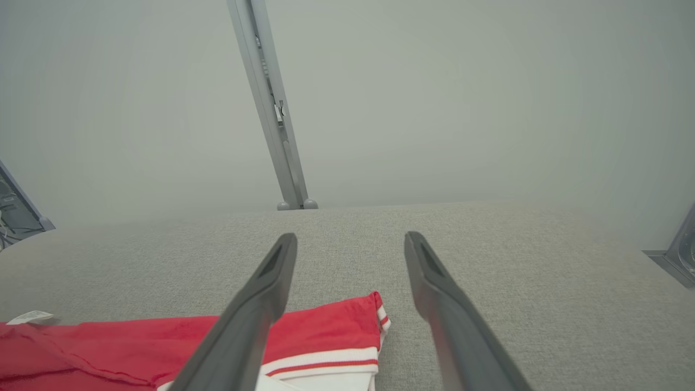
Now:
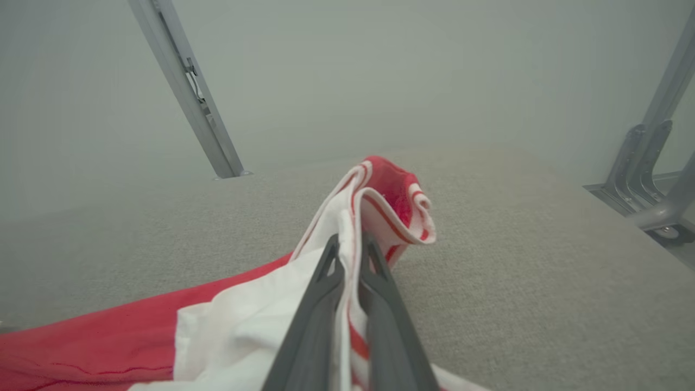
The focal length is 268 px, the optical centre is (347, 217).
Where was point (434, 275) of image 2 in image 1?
[520, 332]
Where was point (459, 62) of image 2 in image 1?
[527, 120]
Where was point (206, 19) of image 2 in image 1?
[302, 66]
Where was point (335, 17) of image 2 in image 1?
[415, 73]
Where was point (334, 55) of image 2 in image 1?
[408, 104]
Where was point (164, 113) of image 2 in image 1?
[249, 140]
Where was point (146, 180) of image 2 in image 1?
[221, 193]
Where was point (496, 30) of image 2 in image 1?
[567, 95]
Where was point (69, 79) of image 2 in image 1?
[176, 102]
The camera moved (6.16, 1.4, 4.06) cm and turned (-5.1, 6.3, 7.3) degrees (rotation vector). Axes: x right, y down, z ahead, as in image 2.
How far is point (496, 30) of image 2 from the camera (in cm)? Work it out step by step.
Same point in image 1: (567, 95)
Lens distortion: too large to triangulate
Depth by eye ~ 49.4 cm
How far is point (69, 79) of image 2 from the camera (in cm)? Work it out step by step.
Same point in image 1: (176, 102)
Lens distortion: too large to triangulate
Depth by eye ~ 53.2 cm
